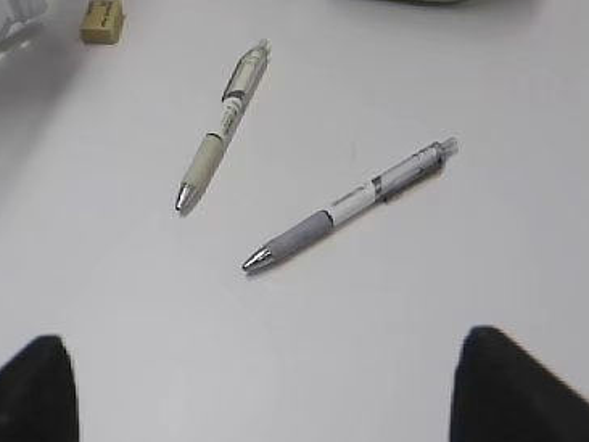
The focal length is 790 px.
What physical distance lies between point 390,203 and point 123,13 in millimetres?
236

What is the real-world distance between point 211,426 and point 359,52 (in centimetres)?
26.2

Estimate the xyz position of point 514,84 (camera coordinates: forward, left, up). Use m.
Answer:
(0.479, -0.132, 0.082)

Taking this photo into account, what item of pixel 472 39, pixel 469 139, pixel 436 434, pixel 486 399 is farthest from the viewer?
pixel 472 39

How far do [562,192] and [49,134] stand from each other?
291 mm

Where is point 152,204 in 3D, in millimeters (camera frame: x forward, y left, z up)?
(427, 77, 9)

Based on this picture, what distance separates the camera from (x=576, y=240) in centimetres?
40.7

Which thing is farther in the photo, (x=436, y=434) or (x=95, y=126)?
(x=95, y=126)

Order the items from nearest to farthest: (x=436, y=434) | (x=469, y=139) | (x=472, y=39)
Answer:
(x=436, y=434)
(x=469, y=139)
(x=472, y=39)

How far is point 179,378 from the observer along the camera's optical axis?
36.3 cm

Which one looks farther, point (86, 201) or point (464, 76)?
point (464, 76)

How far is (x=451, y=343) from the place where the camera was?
0.371 meters

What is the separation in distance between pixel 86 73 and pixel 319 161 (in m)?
0.164

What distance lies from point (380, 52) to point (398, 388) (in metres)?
0.232

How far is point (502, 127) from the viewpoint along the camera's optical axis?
45.8 cm

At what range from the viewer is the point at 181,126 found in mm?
464

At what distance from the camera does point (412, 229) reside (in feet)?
1.354

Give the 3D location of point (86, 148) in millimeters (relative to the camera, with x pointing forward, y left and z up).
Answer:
(453, 120, 42)

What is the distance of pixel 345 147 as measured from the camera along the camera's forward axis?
0.450 metres

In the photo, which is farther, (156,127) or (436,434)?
(156,127)

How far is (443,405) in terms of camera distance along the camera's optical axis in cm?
35.2

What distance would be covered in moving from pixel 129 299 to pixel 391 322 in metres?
0.129

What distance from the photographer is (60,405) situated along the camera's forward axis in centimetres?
11.0
